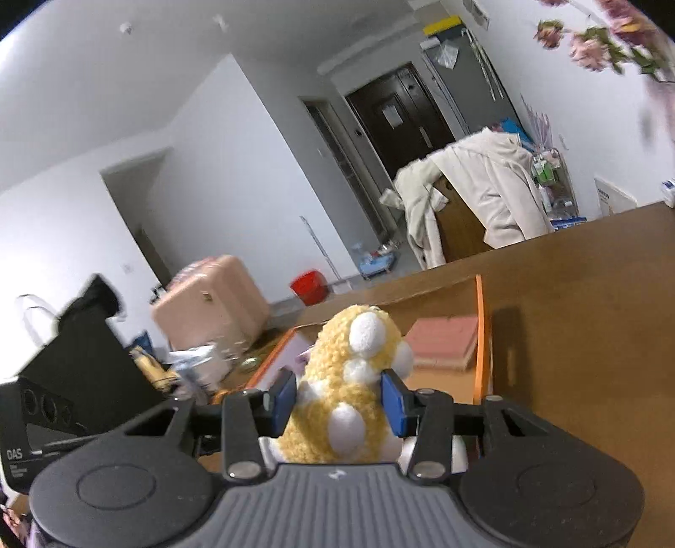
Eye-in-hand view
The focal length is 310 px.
Find the distance between the brown table seen at (591, 337) and the camera. A rough figure will do. Measured from the camera, the brown table seen at (591, 337) is 26 centimetres away.
Find the distance between pixel (270, 256) and the camera. A rough figure will do. Measured from the camera, pixel (270, 256) is 331 centimetres away.
Find the distance between the red bucket seen at (310, 287) and the camera. A rough figure will do. Measured from the camera, the red bucket seen at (310, 287) is 313 centimetres away.
Find the distance between the pink suitcase seen at (211, 299) and the camera. A rough figure will do. Measured from the camera, the pink suitcase seen at (211, 299) is 71 centimetres away.
Find the distance between the yellow plush toy seen at (350, 388) and the camera. A rough figure will do. Measured from the camera, the yellow plush toy seen at (350, 388) is 13 centimetres away.
Find the distance between pixel (109, 356) and the camera. A rough figure will do. Measured from the camera, pixel (109, 356) is 49 centimetres away.
What distance is there between the pink suitcase seen at (211, 299) and the brown table seen at (591, 337)? A rough figure will do. As the crow flies, the pink suitcase seen at (211, 299) to the brown table seen at (591, 337) is 74 centimetres.
